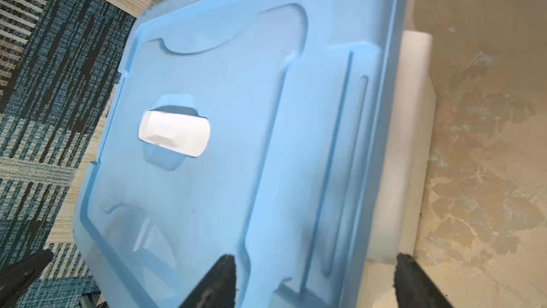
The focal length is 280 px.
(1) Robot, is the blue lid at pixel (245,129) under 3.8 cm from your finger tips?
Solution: No.
